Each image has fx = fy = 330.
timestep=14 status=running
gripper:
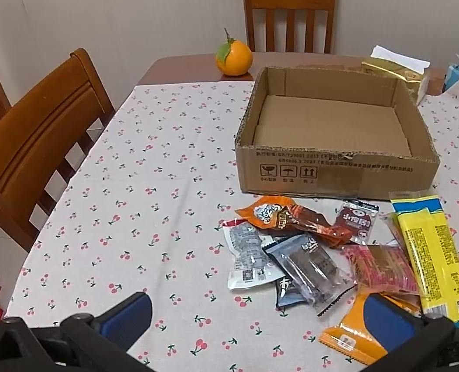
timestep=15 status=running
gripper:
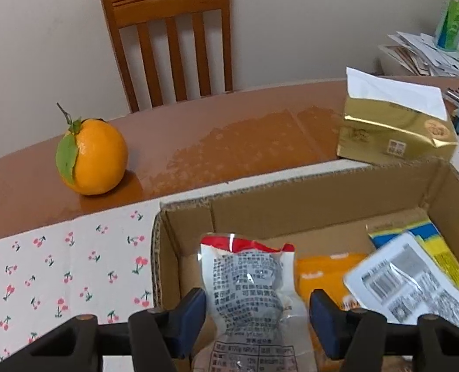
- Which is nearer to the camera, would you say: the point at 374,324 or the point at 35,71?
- the point at 374,324
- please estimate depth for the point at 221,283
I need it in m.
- roughly 0.147 m
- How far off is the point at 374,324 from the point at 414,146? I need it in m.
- roughly 0.277 m
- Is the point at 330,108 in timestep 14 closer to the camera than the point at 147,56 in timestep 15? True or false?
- true
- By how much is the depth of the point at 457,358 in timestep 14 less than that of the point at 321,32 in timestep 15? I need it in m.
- 0.997 m
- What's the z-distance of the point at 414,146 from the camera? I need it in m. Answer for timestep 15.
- roughly 0.299 m
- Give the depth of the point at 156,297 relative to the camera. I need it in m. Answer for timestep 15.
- roughly 0.173 m
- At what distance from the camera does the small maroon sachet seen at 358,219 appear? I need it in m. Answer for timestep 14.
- roughly 0.372 m
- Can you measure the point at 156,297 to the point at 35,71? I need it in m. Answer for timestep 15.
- roughly 1.067 m
